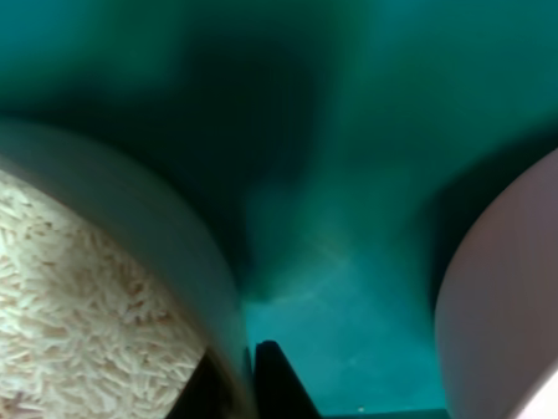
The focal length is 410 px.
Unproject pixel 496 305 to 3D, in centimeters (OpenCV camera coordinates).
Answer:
(4.3, 1.9, 8.3)

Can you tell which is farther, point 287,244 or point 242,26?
point 287,244

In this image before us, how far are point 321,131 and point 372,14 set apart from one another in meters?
0.02

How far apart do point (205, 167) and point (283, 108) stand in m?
0.02

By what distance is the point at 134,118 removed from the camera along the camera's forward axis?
0.276 feet

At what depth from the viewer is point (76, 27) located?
0.08 meters

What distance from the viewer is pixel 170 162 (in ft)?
0.29

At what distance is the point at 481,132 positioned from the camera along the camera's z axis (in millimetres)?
89

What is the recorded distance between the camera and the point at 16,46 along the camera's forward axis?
7.7cm

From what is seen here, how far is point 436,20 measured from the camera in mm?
80

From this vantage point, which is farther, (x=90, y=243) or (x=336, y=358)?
(x=336, y=358)

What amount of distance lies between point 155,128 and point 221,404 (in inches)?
2.22

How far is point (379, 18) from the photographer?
0.08m

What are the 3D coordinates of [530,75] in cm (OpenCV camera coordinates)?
(5.0, -2.7, 8.5)

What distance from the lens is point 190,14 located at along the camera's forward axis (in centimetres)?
7.7

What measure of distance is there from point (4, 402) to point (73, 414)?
0.067ft

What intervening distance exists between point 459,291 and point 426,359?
0.03 m

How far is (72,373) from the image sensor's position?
10.2 cm

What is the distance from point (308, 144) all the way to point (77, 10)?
53 millimetres

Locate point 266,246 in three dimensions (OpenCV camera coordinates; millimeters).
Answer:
(-3, 9, 99)

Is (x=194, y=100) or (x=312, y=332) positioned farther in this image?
(x=312, y=332)
